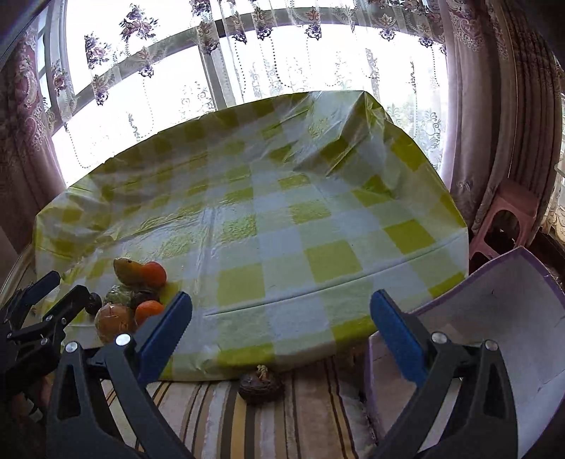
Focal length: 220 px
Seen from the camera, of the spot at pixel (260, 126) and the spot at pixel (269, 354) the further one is the spot at pixel (260, 126).
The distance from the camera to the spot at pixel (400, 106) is 0.672 m.
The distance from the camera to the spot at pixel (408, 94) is 0.637 m.
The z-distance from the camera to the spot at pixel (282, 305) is 0.221 m.
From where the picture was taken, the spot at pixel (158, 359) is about 0.065 m away.
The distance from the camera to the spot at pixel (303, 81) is 0.595 m.
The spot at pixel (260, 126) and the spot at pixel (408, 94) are 0.631 m apart.
